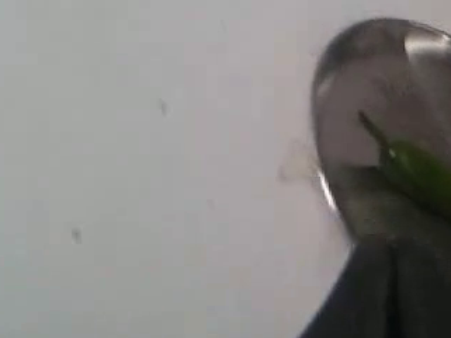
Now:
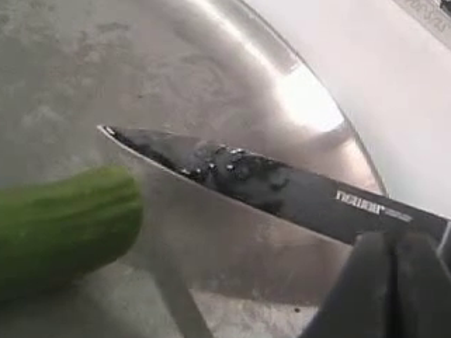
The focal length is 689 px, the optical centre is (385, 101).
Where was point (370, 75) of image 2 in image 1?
out of view
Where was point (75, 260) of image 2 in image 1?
out of view
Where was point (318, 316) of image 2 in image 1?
on the gripper
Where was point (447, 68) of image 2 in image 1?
out of view
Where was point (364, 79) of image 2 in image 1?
out of view
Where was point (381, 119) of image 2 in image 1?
out of view
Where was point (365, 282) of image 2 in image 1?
on the gripper
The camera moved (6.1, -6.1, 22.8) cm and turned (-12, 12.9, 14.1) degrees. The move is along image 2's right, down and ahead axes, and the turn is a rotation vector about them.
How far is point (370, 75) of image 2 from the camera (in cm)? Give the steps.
Same point in image 1: out of view, so can't triangulate
Depth: about 34.3 cm
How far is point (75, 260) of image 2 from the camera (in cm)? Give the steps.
Same point in image 1: out of view, so can't triangulate
Depth: about 17.4 cm
